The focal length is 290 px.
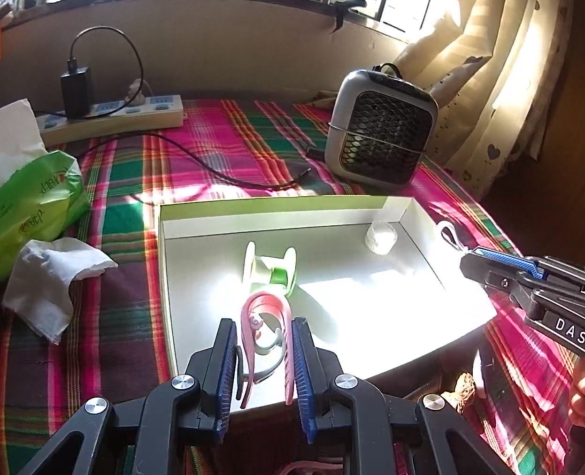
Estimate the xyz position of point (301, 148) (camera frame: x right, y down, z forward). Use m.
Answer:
(0.014, -0.121, 0.383)

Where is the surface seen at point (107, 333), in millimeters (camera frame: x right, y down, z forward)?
(-116, 60, 148)

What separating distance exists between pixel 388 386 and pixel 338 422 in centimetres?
10.9

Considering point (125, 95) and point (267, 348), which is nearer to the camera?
point (267, 348)

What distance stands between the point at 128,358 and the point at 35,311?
7.7 cm

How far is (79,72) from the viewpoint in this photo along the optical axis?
0.255m

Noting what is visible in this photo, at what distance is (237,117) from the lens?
1.369 ft

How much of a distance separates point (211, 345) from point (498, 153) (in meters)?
0.980

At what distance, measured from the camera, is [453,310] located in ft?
0.757

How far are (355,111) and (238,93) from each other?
0.337 metres

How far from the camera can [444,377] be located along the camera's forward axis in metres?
0.158

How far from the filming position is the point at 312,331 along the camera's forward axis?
7.35 inches

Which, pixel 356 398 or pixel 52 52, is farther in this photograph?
pixel 52 52

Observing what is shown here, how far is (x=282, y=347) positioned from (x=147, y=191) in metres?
0.205

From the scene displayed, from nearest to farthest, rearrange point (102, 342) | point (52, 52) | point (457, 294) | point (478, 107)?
point (102, 342)
point (457, 294)
point (52, 52)
point (478, 107)

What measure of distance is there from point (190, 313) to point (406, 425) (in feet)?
0.486

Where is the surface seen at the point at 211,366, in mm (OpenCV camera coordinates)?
(-24, 40, 80)

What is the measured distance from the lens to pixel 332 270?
230 mm

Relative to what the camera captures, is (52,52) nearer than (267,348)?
No

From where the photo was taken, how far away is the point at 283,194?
0.289 meters

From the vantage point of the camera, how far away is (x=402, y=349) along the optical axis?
191 millimetres

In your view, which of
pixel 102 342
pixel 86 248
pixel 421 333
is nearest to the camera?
pixel 102 342

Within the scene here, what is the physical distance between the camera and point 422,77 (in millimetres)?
531
